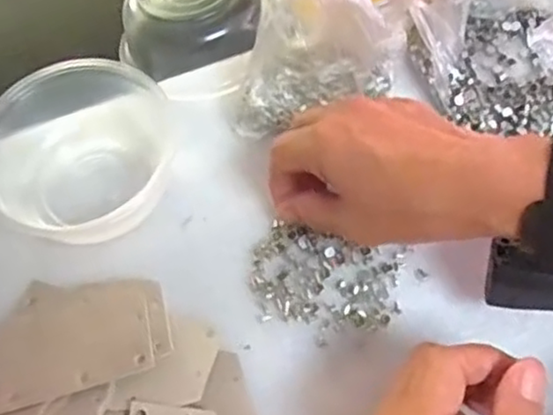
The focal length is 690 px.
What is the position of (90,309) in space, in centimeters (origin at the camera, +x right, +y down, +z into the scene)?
(-9.9, 5.4, 36.8)

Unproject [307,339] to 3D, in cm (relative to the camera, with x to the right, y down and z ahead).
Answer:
(1.7, 7.0, 36.7)

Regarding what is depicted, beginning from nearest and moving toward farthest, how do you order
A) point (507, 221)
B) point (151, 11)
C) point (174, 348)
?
point (507, 221)
point (174, 348)
point (151, 11)

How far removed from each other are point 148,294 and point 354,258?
0.12 metres

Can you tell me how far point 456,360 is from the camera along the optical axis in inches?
11.32

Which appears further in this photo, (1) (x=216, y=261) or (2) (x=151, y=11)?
(2) (x=151, y=11)

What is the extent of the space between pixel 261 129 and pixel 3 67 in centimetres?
22.5

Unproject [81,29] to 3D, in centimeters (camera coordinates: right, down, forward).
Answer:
(-15.6, -14.3, 55.3)

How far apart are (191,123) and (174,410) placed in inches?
7.10

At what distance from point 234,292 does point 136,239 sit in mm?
67

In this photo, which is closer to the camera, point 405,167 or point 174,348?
point 405,167

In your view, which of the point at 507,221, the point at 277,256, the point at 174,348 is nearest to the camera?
the point at 507,221

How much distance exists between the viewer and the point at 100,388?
0.35m

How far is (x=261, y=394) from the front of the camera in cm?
35.4

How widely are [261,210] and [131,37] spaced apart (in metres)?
0.15

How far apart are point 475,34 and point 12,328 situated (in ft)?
1.11

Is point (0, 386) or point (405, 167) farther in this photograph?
point (0, 386)

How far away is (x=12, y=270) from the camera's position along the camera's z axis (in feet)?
1.31

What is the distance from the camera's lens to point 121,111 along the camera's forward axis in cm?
43.6

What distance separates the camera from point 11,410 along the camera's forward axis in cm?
34.6

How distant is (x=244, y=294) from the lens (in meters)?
0.38

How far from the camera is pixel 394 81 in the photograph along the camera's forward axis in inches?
17.15

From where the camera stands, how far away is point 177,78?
0.45 m
